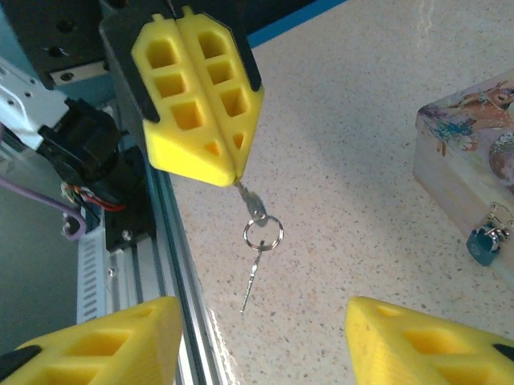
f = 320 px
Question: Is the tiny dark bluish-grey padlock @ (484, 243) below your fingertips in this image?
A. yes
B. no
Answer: B. no

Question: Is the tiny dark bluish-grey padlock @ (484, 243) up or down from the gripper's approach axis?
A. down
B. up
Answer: A. down

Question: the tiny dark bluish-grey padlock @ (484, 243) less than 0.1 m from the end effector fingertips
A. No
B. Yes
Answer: A. No

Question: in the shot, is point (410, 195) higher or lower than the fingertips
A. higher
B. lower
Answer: A. higher

